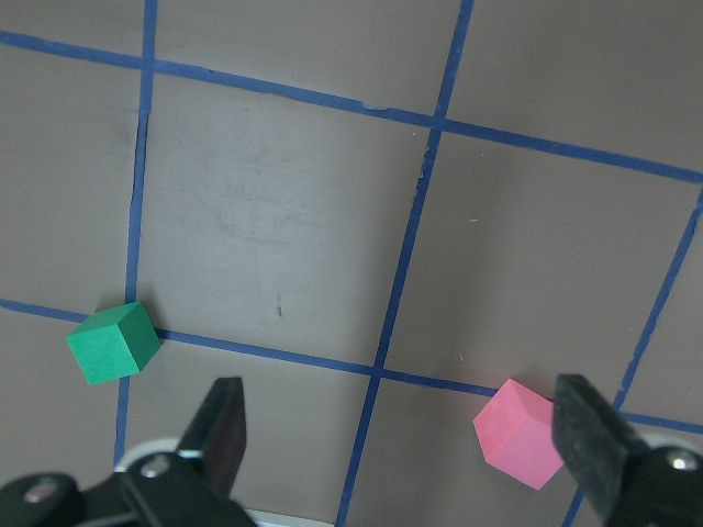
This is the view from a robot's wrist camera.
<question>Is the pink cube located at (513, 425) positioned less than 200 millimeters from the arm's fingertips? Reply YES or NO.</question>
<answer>NO</answer>
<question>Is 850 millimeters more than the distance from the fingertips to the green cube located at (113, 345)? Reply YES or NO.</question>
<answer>YES</answer>
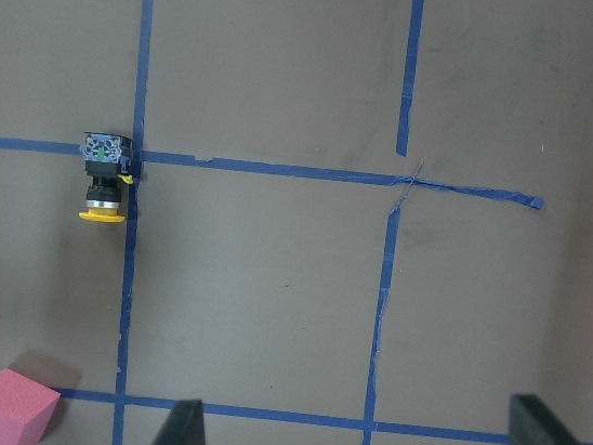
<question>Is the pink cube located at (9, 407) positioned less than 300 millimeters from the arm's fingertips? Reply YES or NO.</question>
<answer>NO</answer>
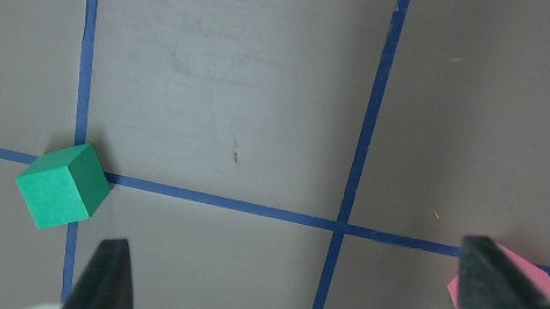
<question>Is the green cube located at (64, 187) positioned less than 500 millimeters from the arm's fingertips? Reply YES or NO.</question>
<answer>YES</answer>
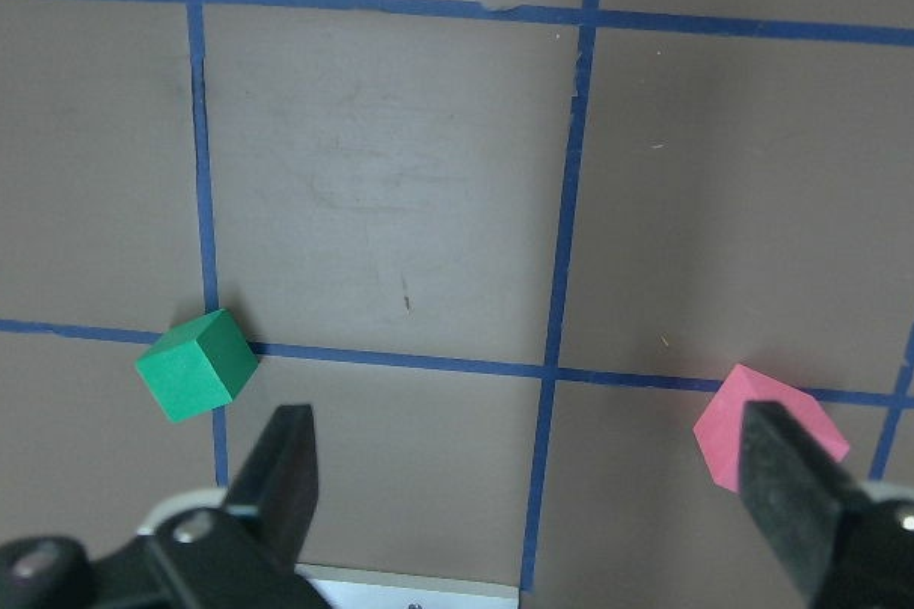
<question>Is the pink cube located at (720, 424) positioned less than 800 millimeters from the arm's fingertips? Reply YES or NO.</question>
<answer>YES</answer>
